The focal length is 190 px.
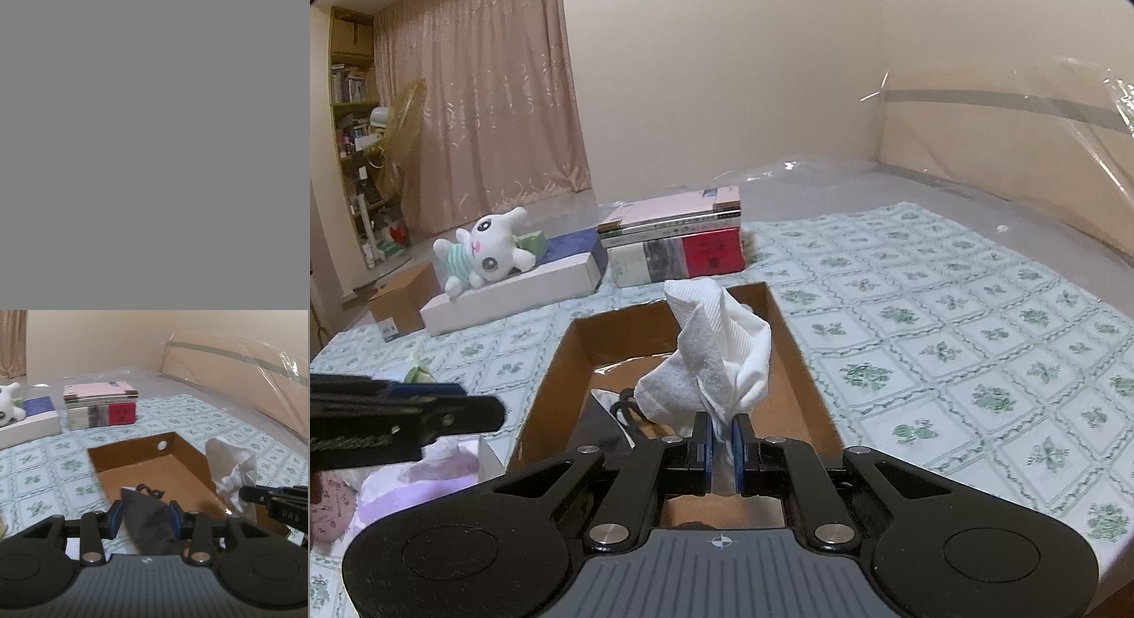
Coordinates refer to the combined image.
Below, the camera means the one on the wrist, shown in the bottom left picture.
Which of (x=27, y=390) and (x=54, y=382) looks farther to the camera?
(x=54, y=382)

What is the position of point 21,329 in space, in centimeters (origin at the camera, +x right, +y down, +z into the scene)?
(-126.3, -128.9, 106.0)

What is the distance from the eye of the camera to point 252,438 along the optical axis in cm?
67.5

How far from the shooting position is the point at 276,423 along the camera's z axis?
910 mm

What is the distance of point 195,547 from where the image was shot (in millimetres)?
68

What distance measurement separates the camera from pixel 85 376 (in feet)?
3.865

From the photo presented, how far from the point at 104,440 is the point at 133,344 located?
4.101 feet

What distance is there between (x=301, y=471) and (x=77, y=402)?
807 mm

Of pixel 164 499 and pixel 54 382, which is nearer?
pixel 164 499

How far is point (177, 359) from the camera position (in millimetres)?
1461

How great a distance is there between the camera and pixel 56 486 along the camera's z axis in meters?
0.332

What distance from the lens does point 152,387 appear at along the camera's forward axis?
1096mm

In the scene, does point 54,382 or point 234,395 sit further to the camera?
point 234,395

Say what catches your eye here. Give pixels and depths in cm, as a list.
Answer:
- dark grey cloth [149,525]: 25.3 cm

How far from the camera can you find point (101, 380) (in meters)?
1.122

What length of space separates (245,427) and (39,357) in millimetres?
1343

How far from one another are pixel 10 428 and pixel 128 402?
37.3cm

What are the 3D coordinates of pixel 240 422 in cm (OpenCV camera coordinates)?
(40.6, -19.1, 78.8)
